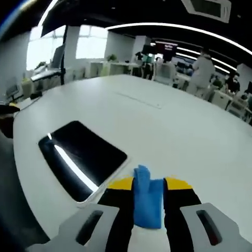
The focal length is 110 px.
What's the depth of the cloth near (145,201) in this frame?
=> Approx. 0.147 metres.
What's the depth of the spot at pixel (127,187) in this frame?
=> Approx. 0.084 metres.
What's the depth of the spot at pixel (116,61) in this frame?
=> Approx. 4.162 metres.
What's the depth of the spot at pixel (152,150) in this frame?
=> Approx. 0.275 metres.
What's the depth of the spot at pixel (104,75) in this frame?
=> Approx. 3.904 metres.
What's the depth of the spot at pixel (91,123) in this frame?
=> Approx. 0.347 metres.
